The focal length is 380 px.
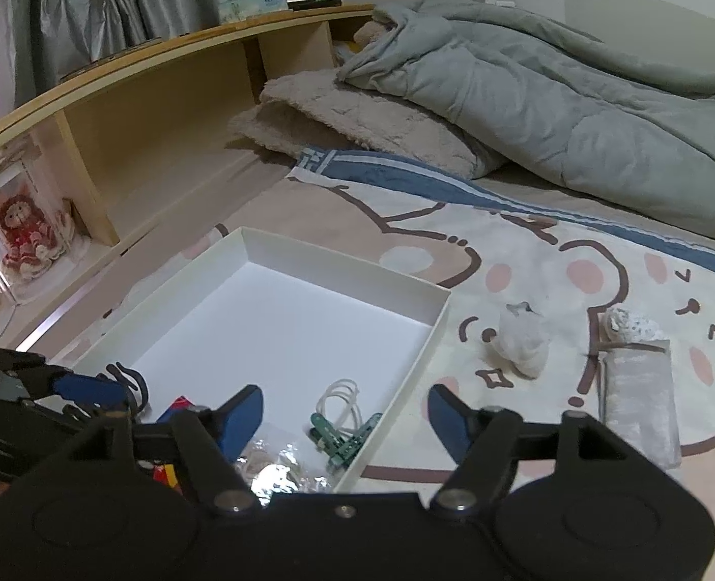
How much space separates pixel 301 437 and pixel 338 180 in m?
0.423

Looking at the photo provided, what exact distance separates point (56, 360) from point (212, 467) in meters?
0.439

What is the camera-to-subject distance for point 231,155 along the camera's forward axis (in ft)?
2.470

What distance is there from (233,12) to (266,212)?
640 millimetres

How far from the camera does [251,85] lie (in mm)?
974

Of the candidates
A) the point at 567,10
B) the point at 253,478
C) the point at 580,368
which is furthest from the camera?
the point at 567,10

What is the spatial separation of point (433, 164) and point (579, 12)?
30.19 inches

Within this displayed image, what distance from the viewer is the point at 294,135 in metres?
0.685

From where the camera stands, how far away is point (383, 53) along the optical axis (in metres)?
0.530

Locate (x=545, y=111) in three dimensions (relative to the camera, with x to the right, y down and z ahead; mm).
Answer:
(312, -298, 524)

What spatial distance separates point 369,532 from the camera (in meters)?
0.049

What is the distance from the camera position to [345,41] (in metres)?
1.046

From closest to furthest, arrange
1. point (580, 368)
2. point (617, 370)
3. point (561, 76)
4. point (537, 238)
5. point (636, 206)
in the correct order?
point (617, 370)
point (580, 368)
point (537, 238)
point (636, 206)
point (561, 76)

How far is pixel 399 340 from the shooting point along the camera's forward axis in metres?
0.366

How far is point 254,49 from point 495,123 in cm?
78.7

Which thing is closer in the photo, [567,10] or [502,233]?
[502,233]

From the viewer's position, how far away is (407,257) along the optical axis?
46.1 cm

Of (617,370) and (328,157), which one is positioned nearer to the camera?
(617,370)

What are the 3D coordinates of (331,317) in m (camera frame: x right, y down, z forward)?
(-0.028, 0.028, 0.396)

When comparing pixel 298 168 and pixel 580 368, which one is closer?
pixel 580 368

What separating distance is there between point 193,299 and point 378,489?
29.7 cm

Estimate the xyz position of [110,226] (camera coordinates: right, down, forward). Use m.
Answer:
(-0.402, -0.108, 0.520)

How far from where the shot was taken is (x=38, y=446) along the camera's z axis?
100 mm
